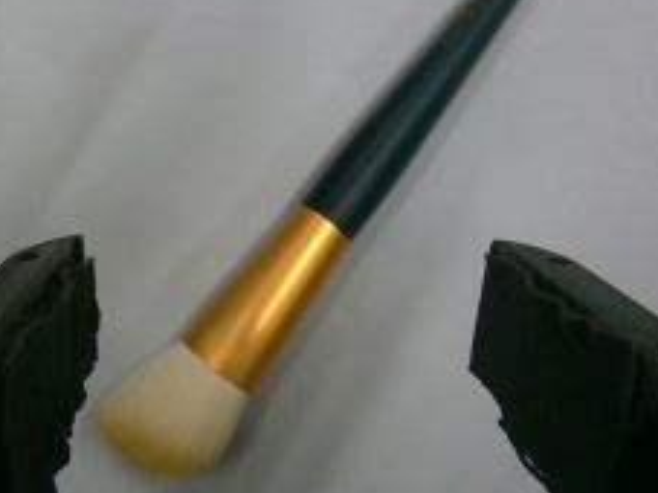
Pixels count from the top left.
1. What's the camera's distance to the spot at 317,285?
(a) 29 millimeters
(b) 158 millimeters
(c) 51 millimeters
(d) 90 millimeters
b
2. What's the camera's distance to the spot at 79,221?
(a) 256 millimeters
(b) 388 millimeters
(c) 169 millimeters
c
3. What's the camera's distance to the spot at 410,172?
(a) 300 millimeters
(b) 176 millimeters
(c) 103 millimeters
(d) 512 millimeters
b
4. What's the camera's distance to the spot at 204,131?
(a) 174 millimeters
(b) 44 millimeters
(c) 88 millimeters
a
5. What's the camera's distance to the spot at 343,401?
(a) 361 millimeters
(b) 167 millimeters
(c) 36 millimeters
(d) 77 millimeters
b
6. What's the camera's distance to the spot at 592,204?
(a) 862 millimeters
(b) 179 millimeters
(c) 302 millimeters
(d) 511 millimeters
b
